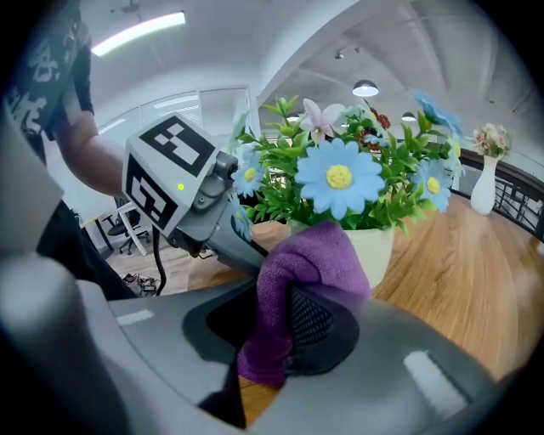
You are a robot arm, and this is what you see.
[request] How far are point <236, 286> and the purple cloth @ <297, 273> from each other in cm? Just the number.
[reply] 4.6
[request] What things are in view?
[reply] Flowers in a pot, a cloth, a gripper, a cube with black-and-white markers, a vase, a table, a person, lights
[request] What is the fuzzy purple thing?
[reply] It is a purple cloth.
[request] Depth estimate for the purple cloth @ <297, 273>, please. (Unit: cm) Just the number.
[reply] 8.9
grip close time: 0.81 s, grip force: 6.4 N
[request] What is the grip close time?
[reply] The grip close time is 0.81 s.
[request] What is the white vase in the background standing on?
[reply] The white vase is standing on a wooden table.
